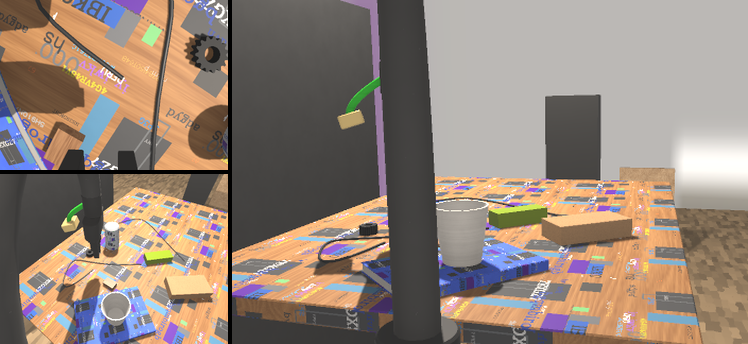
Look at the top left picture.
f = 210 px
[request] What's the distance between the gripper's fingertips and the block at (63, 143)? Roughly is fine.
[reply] 12cm
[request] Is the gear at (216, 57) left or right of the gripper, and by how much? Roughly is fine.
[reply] right 11cm
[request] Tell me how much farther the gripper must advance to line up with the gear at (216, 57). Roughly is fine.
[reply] 10cm
